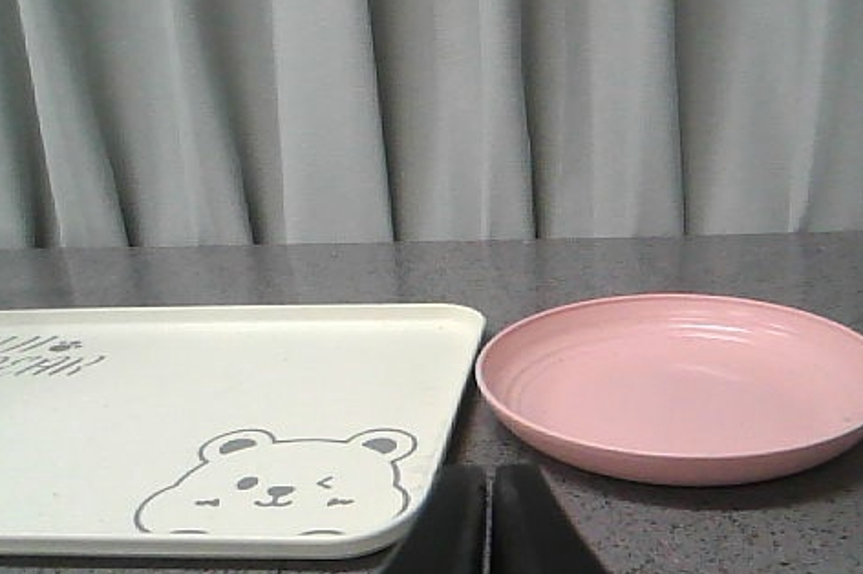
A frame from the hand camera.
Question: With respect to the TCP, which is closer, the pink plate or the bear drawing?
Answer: The bear drawing.

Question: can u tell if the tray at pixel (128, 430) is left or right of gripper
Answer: Left.

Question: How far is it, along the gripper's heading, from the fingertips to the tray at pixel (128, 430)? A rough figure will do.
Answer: Roughly 31 cm.

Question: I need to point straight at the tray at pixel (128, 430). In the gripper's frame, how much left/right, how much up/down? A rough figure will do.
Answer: Left 18 cm; down 15 cm.

